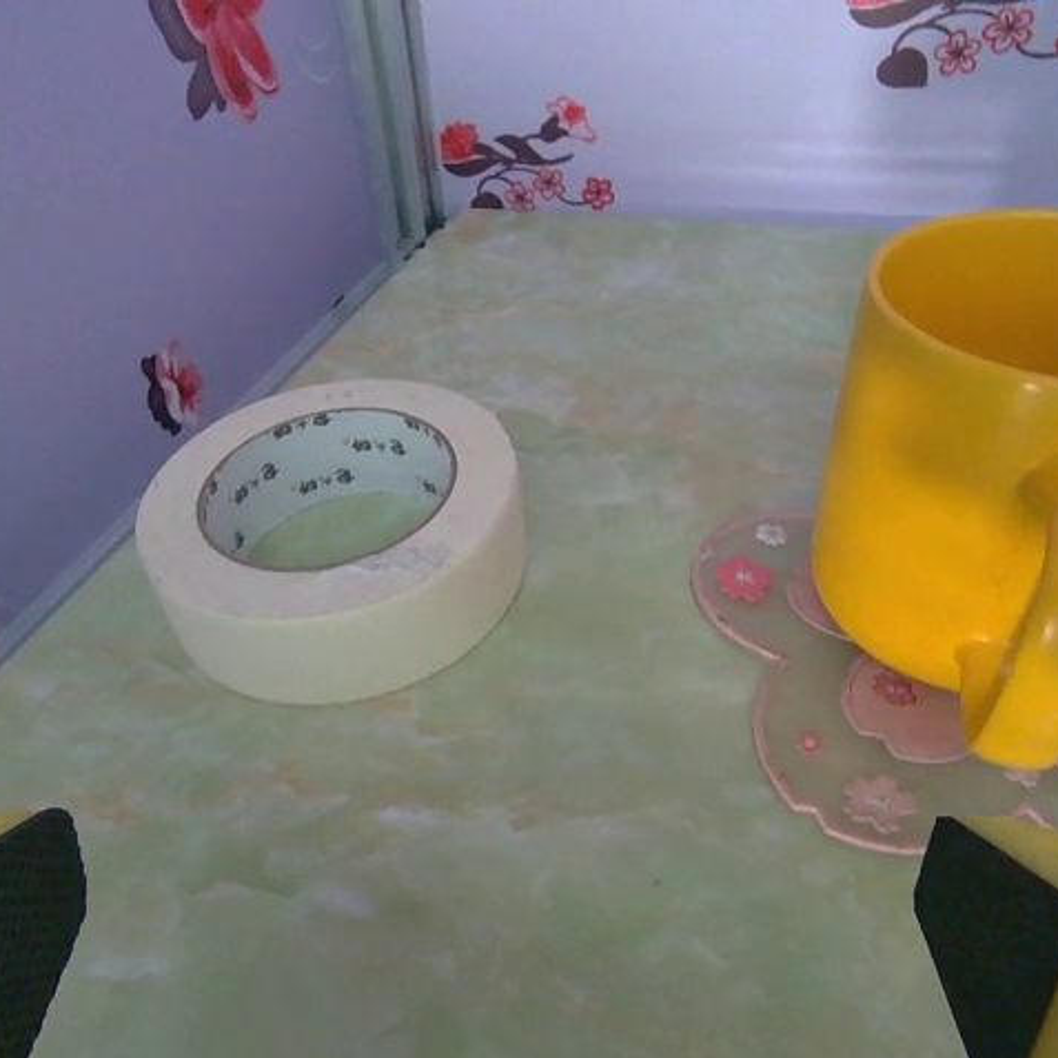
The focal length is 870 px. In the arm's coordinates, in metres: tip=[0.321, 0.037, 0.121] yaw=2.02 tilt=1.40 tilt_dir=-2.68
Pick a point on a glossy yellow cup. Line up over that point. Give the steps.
Glossy yellow cup: at (974, 466)
Where the gripper would land: below the picture
Offset right in the picture ≈ 0.094 m
Offset up in the picture ≈ 0.090 m
Picture right, in the arm's axes = (cos(yaw), sin(yaw)) = (cos(2.02), sin(2.02)) = (-0.434, 0.901)
Picture up, in the arm's axes = (-sin(yaw), cos(yaw)) = (-0.901, -0.434)
Move = offset right * picture right + offset up * picture up = 0.094 * (-0.434, 0.901) + 0.090 * (-0.901, -0.434) = (-0.122, 0.046) m
Goal = tip + move = (0.321, 0.037) + (-0.122, 0.046) = (0.199, 0.083) m
Length of the move = sqrt((-0.122)^2 + 0.046^2) = 0.130 m
Lined up before moving (within 0.02 m)? 0.130 >= 0.02, so no
